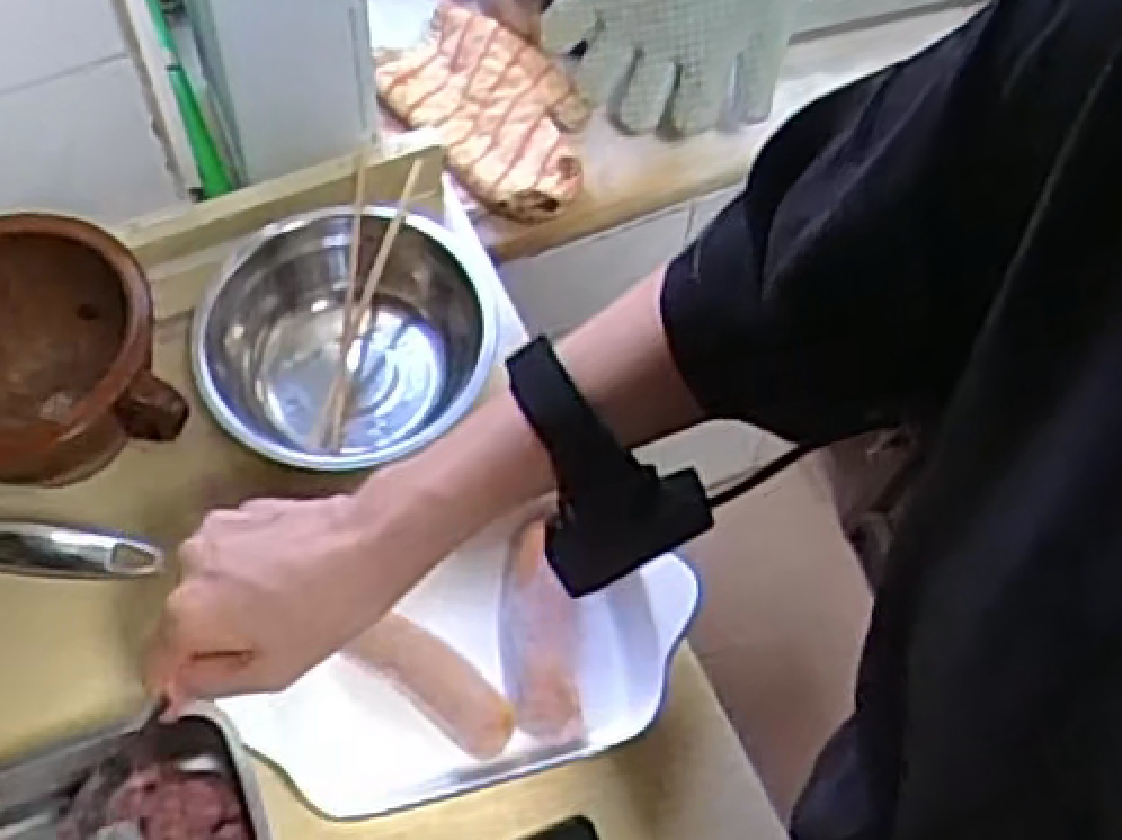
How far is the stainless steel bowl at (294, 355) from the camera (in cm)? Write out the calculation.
Edge pixels: (190, 338), (497, 338)
Real size ≈ 18.7 cm
Size in pixels = 497 - 190 = 307 px
Focal length ≈ 1310 px
Depth = focal length * real size / size in pixels = 1310 * 18.7 / 307 = 79.8 cm
